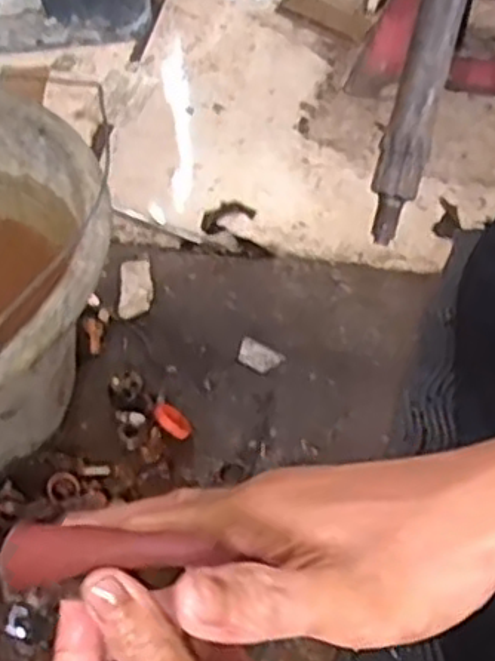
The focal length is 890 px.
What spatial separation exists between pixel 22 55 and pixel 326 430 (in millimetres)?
533

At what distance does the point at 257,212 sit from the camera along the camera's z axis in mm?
744

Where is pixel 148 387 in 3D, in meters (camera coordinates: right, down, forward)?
(-0.069, 0.040, 0.619)

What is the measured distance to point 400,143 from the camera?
52.5cm

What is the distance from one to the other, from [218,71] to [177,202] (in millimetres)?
185

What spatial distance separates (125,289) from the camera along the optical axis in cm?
65.9

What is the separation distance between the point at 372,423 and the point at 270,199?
24.4cm

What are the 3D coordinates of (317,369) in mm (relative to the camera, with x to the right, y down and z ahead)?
(49, 27, 619)

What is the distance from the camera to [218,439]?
1.942ft

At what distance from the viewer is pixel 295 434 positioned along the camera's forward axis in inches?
23.26

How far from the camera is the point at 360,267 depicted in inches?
27.33

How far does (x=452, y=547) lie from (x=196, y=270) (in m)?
0.433

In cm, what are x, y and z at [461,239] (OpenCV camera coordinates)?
(16.5, -7.0, 69.2)

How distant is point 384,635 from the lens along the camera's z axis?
25.7cm

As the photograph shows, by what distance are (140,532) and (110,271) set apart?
16.14 inches

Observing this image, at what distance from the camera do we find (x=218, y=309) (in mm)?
645

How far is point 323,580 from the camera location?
25.1cm

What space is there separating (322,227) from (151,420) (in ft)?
0.770
